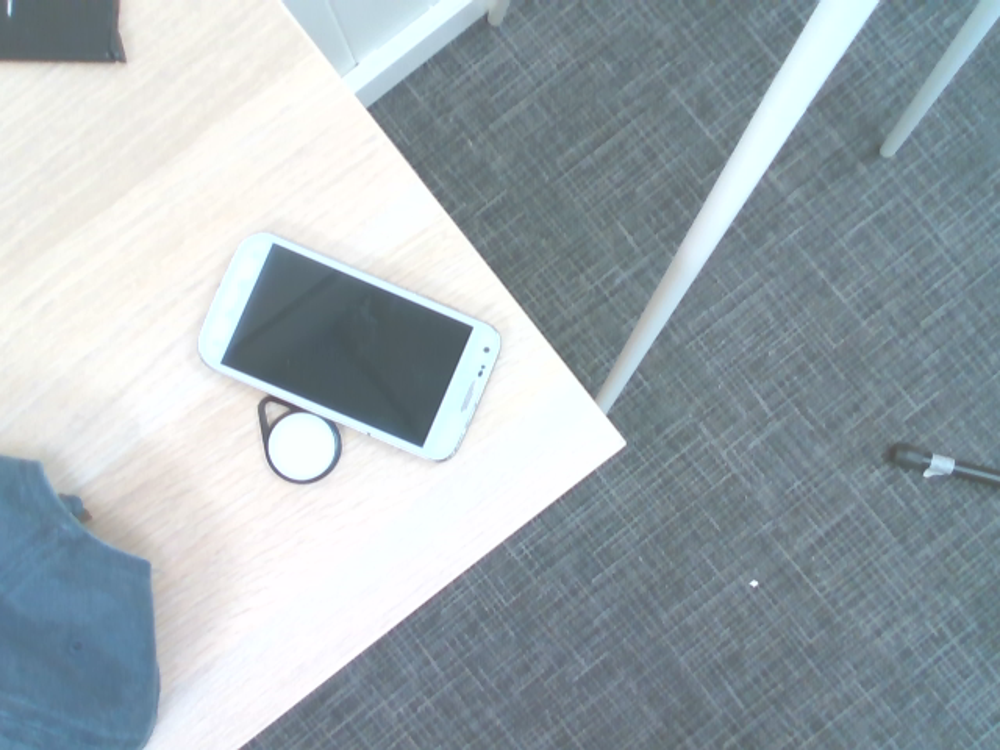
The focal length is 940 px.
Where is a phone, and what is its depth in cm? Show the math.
Pixel: (352, 346)
Edges: (217, 293), (479, 402)
Size in the image = sqrt((479 - 217)^2 + (402 - 293)^2) = 284 px
Actual size ≈ 13.1 cm
Depth = focal length * actual size / size in the image = 940 * 13.1 / 284 = 43.4 cm
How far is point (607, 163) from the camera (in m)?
1.154
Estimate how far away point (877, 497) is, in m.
1.117
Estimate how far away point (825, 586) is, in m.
1.111
